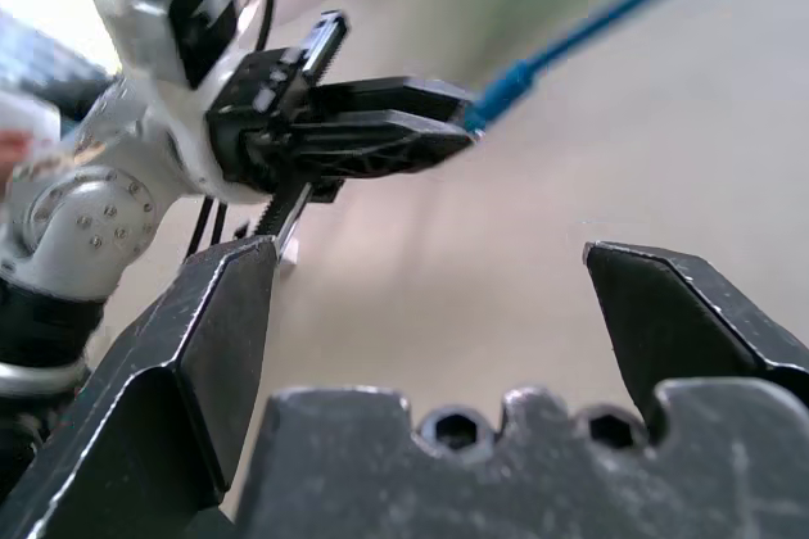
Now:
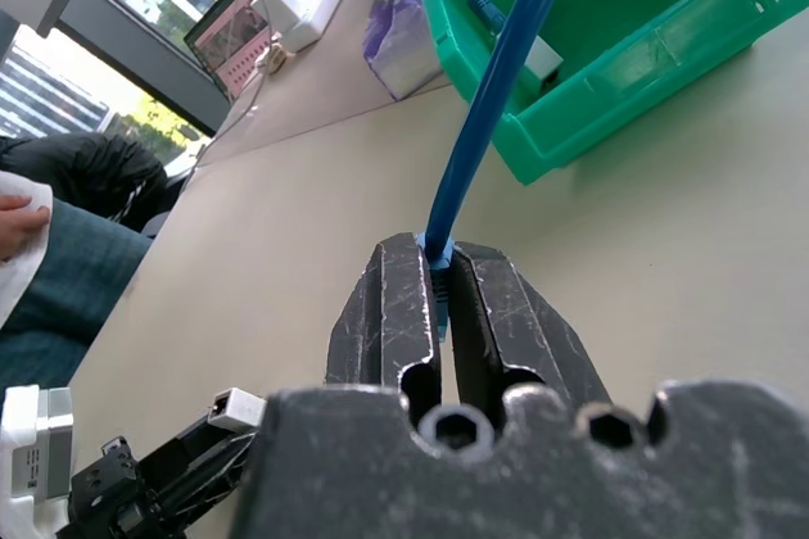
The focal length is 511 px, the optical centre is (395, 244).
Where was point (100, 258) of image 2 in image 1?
hidden
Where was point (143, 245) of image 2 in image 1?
hidden
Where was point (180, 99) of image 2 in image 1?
hidden
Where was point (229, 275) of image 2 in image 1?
hidden
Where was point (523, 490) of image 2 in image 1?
on the gripper
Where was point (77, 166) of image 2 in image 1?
hidden
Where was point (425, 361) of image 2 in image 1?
on the gripper
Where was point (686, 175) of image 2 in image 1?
out of view
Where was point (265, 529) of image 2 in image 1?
on the gripper
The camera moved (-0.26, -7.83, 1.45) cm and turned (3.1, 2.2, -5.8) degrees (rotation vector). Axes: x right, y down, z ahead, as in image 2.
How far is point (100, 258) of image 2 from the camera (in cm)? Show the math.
Same point in image 1: hidden, so can't triangulate
Depth by eye ~ 67.2 cm
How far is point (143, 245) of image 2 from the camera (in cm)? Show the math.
Same point in image 1: hidden, so can't triangulate
Depth by eye ~ 72.1 cm
